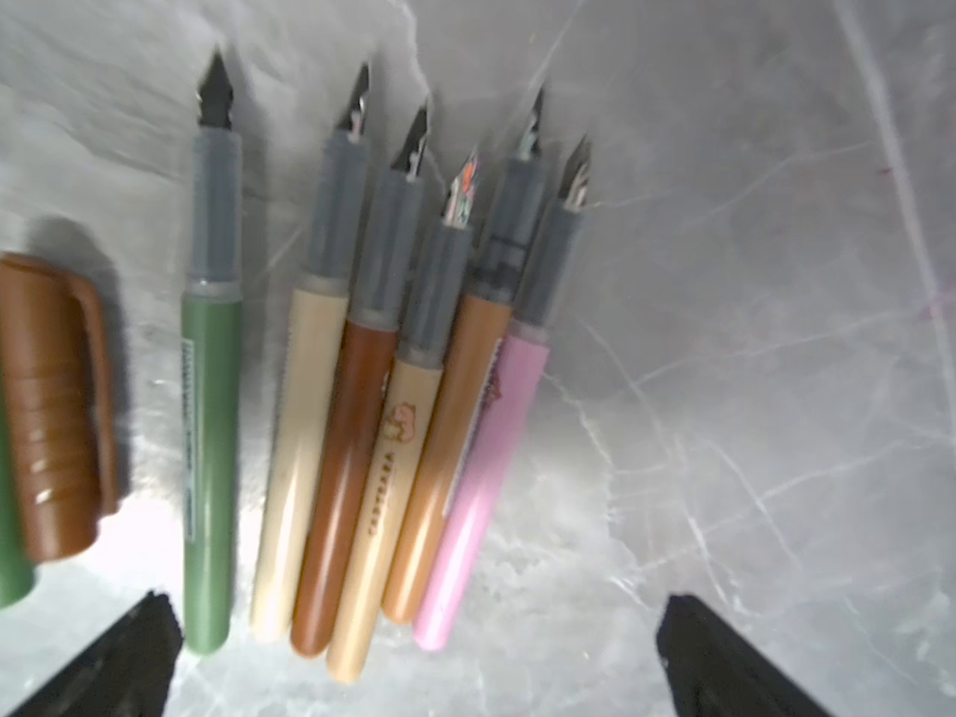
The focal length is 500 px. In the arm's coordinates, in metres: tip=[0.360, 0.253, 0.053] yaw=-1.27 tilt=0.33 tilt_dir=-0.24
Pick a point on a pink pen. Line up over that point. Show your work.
Pink pen: at (482, 475)
Where the gripper would land: (390, 541)
Error right in the picture ≈ 0.022 m
Error up in the picture ≈ 0.013 m
Picture right, in the arm's axes = (cos(yaw), sin(yaw)) = (cos(-1.27), sin(-1.27)) = (0.296, -0.955)
Picture up, in the arm's axes = (-sin(yaw), cos(yaw)) = (0.955, 0.296)
Move = error right × picture right + error up × picture up = 0.022 × (0.296, -0.955) + 0.013 × (0.955, 0.296) = (0.019, -0.017) m
Goal = tip + move = (0.360, 0.253) + (0.019, -0.017) = (0.379, 0.236) m
Distance to move = √(0.019² + (-0.017)²) = 0.025 m
Lined up to begin with (within 0.02 m)? 0.025 ≥ 0.02, so no
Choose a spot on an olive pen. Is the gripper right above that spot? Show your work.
Olive pen: at (211, 445)
Where the gripper would land: (390, 541)
Error right in the picture ≈ -0.038 m
Error up in the picture ≈ 0.025 m
Picture right, in the arm's axes = (cos(yaw), sin(yaw)) = (cos(-1.27), sin(-1.27)) = (0.296, -0.955)
Picture up, in the arm's axes = (-sin(yaw), cos(yaw)) = (0.955, 0.296)
Move = error right × picture right + error up × picture up = -0.038 × (0.296, -0.955) + 0.025 × (0.955, 0.296) = (0.013, 0.044) m
Goal = tip + move = (0.360, 0.253) + (0.013, 0.044) = (0.373, 0.297) m
Distance to move = √(0.013² + 0.044²) = 0.046 m
Lined up (within 0.02 m)? 0.046 ≥ 0.02, so no
